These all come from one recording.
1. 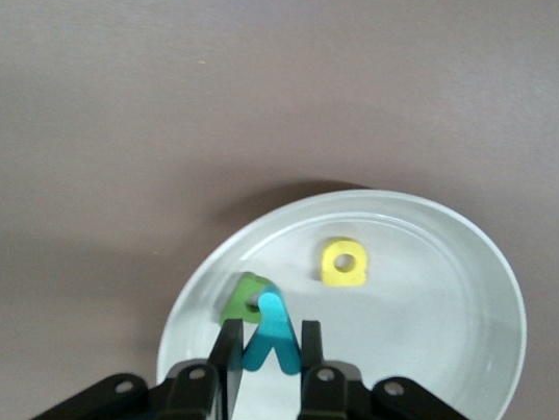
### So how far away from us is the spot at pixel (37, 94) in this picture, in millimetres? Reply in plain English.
Looking through the camera, the spot at pixel (37, 94) is about 189 millimetres away.

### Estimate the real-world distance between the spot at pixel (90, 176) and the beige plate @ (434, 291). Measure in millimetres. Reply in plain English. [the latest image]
distance from the spot at pixel (90, 176) to the beige plate @ (434, 291) is roughly 193 millimetres

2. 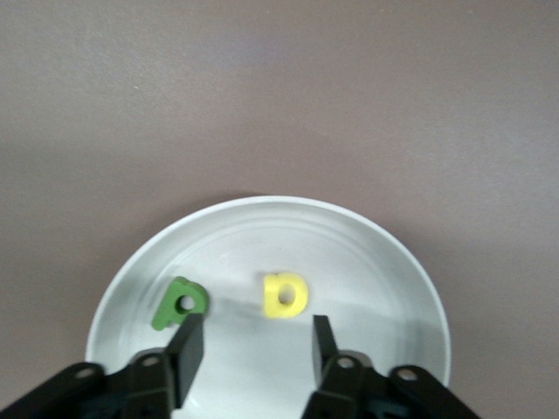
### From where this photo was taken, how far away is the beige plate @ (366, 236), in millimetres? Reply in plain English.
The beige plate @ (366, 236) has a depth from the camera of 181 millimetres.

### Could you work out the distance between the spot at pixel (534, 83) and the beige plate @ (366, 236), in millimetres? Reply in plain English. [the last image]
Measured point to point, the spot at pixel (534, 83) and the beige plate @ (366, 236) are 134 millimetres apart.

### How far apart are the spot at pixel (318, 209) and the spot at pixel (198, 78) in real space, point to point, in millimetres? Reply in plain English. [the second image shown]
In the real scene, the spot at pixel (318, 209) and the spot at pixel (198, 78) are separated by 97 millimetres, point to point.

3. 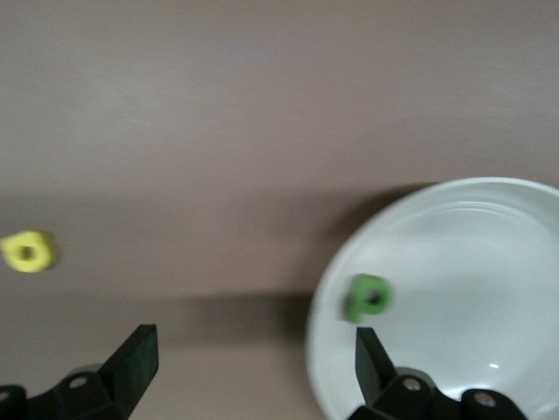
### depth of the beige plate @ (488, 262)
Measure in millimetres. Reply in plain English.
Along the camera's viewing axis, the beige plate @ (488, 262) is 213 millimetres out.

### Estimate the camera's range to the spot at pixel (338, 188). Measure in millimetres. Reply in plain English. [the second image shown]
The distance from the camera to the spot at pixel (338, 188) is 196 millimetres.

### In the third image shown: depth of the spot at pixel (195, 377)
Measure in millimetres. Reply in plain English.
The photo places the spot at pixel (195, 377) at a depth of 236 millimetres.

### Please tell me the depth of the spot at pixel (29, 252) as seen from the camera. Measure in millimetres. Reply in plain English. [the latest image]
The camera is separated from the spot at pixel (29, 252) by 219 millimetres.

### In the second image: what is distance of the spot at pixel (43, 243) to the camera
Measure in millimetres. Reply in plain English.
Looking through the camera, the spot at pixel (43, 243) is about 191 millimetres away.

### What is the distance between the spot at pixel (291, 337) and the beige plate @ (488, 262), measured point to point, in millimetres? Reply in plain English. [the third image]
Going straight from the spot at pixel (291, 337) to the beige plate @ (488, 262) covers 137 millimetres.

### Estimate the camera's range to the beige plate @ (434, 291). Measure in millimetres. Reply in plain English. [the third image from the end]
The camera is separated from the beige plate @ (434, 291) by 226 millimetres.

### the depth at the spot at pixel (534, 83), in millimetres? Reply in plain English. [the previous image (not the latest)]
The camera sees the spot at pixel (534, 83) at a depth of 194 millimetres.

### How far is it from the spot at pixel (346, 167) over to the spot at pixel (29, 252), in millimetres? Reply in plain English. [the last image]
The distance from the spot at pixel (346, 167) to the spot at pixel (29, 252) is 212 millimetres.

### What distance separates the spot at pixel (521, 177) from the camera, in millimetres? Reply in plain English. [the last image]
The camera is separated from the spot at pixel (521, 177) by 210 millimetres.

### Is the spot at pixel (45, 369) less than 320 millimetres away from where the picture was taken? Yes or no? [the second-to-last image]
Yes.

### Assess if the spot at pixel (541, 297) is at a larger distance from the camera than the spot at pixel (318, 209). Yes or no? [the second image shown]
Yes.

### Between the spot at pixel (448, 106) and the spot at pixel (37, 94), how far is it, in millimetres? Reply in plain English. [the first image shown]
A straight line from the spot at pixel (37, 94) to the spot at pixel (448, 106) would be 201 millimetres long.

